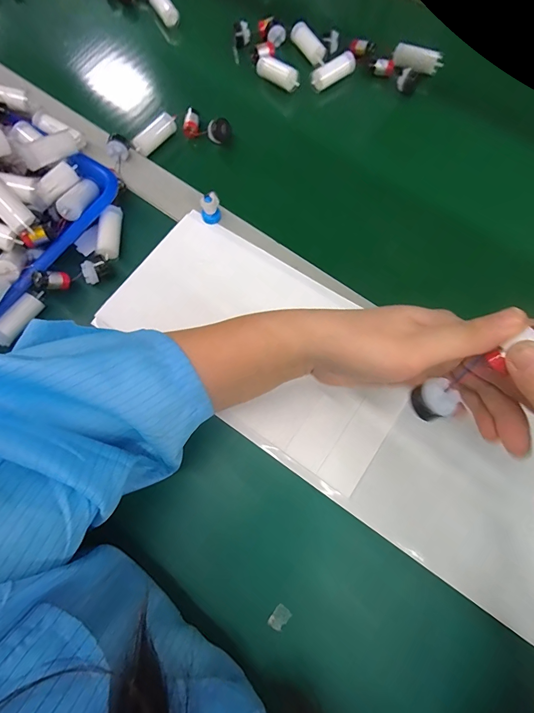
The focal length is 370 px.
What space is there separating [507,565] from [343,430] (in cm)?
14.2

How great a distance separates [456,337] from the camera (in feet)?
0.62

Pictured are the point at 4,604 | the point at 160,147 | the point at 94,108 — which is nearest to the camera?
the point at 4,604

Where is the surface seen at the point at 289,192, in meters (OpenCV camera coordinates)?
(0.031, -0.220, 0.494)

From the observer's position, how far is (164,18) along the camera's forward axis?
0.46 metres

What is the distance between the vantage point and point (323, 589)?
12.38 inches

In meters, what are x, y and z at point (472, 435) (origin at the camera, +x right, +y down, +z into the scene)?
(0.159, 0.061, 0.286)

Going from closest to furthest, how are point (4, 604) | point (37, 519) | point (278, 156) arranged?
point (4, 604) → point (37, 519) → point (278, 156)

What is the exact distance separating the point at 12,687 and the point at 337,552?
0.823 feet

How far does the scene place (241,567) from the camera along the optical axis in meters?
0.33

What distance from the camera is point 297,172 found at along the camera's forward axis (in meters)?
0.48

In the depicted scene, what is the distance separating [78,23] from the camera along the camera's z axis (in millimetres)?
1002

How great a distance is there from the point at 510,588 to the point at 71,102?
155.9 cm

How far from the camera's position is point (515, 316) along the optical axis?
18.0 centimetres

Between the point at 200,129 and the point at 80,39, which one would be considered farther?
the point at 80,39

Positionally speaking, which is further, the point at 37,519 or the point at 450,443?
the point at 450,443

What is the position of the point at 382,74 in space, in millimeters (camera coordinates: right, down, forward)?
(135, -327, 428)

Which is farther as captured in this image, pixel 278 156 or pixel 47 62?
pixel 47 62

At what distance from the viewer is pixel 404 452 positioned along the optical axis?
0.966ft

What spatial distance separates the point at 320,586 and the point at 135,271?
33.0 centimetres

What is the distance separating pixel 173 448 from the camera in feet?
0.81

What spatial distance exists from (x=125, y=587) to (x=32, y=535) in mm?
71

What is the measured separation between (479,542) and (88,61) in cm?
146.6
